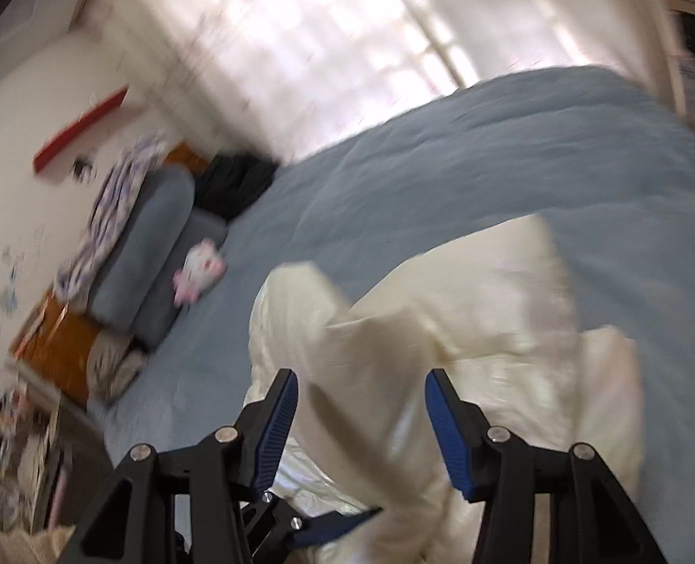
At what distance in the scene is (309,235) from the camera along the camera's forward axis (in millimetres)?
738

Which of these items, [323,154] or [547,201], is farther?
[323,154]

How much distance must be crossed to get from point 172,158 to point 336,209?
1332 millimetres

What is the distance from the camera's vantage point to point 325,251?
638 millimetres

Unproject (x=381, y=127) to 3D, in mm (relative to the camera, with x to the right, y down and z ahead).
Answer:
(122, -586, 1053)

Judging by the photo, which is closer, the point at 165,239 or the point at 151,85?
the point at 165,239

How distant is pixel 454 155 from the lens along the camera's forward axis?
0.60m

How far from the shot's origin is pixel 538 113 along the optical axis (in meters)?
0.53

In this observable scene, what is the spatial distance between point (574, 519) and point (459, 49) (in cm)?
121.9

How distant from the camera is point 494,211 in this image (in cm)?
42.3

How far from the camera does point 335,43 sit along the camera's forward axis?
36.22 inches

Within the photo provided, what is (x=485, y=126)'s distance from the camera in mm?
612

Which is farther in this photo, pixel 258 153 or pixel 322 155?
pixel 258 153

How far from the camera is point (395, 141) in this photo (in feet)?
2.81

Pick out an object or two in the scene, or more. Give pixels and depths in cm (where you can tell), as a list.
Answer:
- pink-and-white plush toy (198, 274): 90.7 cm
- grey pillow (151, 252): 86.6 cm
- jacket (460, 352)

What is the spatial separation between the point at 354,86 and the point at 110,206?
998 mm

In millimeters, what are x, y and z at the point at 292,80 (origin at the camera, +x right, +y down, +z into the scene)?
(-241, -859, 1091)

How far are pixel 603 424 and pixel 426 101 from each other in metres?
1.21
